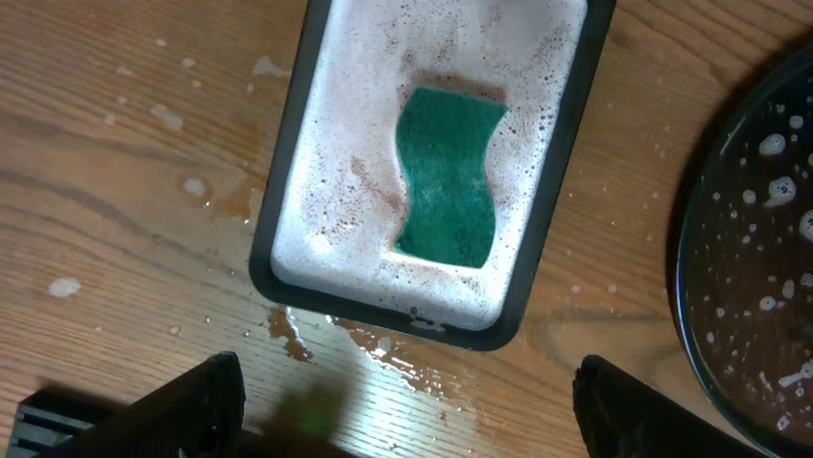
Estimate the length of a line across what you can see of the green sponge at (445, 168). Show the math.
Real span ≈ 11.1 cm
Endpoints: (437, 261), (453, 94)
Apparent span = √((453 − 437)² + (261 − 94)²) = 168 px
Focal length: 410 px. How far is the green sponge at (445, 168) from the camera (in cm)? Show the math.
Distance from the camera = focal length × real span ÷ apparent span = 410 × 11.1 ÷ 168 = 27.1 cm
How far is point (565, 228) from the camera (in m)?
0.314
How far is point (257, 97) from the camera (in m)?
0.293
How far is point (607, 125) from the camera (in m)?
0.305
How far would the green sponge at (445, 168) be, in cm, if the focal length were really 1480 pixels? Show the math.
Distance from the camera = focal length × real span ÷ apparent span = 1480 × 11.1 ÷ 168 = 97.8 cm
